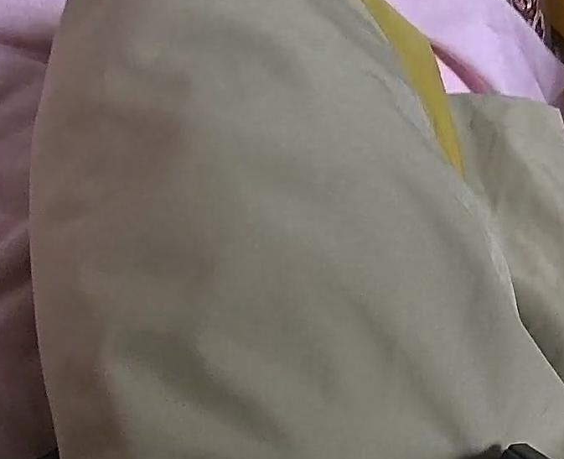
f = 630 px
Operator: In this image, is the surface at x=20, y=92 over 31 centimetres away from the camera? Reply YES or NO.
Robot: NO
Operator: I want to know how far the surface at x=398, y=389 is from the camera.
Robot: about 11.5 centimetres
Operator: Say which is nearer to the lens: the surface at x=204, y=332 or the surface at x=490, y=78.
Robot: the surface at x=204, y=332
